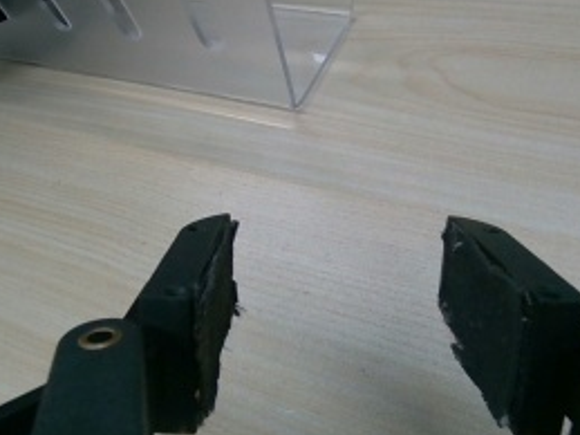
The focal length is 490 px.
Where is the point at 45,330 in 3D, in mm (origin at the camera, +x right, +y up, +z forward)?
(-79, -37, 158)

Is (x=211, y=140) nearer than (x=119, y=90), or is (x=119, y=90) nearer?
(x=211, y=140)

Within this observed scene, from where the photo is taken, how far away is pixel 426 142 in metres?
0.170

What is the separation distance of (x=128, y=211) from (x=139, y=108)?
56mm

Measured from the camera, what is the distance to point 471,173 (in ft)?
0.522

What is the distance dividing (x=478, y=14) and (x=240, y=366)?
170 millimetres

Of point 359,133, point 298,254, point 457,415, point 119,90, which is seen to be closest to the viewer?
point 457,415

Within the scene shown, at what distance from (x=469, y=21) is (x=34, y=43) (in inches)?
7.76

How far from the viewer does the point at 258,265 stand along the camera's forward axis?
0.156m

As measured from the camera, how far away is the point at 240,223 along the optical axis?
0.167m

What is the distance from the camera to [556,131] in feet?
0.533

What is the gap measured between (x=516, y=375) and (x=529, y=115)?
0.125m

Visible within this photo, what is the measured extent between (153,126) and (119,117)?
1.9 centimetres

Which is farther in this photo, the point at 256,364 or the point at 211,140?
the point at 211,140

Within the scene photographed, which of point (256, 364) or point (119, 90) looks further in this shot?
point (119, 90)

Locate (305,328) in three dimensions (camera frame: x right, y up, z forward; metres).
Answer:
(0.005, -0.032, 0.141)

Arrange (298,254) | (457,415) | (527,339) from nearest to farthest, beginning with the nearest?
(527,339)
(457,415)
(298,254)

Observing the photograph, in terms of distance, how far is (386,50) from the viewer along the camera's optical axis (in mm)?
202

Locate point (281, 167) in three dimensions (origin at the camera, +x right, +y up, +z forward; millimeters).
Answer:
(-3, 18, 177)

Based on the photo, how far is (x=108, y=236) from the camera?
0.574 ft

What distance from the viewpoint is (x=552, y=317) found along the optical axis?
0.067 metres

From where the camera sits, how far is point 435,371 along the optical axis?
5.00 inches

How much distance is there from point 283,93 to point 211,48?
0.031 m
